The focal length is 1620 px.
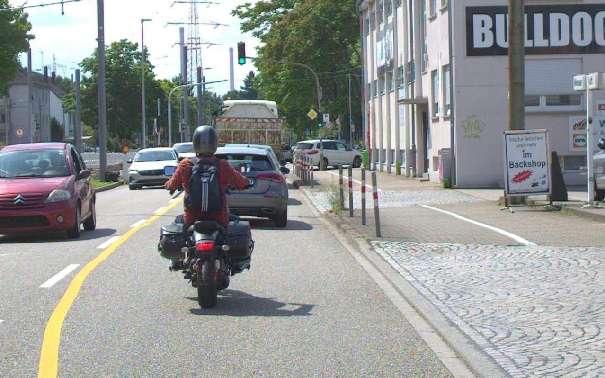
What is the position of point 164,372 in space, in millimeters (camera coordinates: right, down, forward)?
(-911, 1200, 10720)

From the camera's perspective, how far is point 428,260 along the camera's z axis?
65.0 ft

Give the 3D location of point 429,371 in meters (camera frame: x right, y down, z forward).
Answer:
(0.85, 1.21, 10.85)

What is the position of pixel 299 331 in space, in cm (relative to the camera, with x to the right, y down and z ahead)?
(-3, 114, 1310)

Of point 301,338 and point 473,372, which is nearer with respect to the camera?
point 473,372

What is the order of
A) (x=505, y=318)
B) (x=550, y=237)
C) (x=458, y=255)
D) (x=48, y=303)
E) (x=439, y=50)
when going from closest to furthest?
1. (x=505, y=318)
2. (x=48, y=303)
3. (x=458, y=255)
4. (x=550, y=237)
5. (x=439, y=50)

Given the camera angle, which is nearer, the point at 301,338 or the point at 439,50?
the point at 301,338

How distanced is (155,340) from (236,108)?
49.8m

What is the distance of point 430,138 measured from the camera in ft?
184

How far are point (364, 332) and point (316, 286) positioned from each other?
12.6 feet

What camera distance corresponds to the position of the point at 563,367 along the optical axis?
10.8 m

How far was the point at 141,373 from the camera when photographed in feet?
35.2

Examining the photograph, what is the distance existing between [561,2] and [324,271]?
94.5ft

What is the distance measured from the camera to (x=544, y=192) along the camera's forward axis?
30891 millimetres

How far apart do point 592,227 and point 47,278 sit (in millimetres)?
10032

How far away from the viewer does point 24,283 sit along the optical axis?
17049 mm

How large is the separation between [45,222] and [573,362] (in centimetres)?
1511

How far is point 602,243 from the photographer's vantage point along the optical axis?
70.8 feet

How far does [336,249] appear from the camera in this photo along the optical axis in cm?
2276

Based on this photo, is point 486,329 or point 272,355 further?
point 486,329

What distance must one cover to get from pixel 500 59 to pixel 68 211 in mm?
23195

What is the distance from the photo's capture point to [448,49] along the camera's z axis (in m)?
51.0

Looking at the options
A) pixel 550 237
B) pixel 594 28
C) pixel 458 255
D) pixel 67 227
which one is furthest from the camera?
pixel 594 28
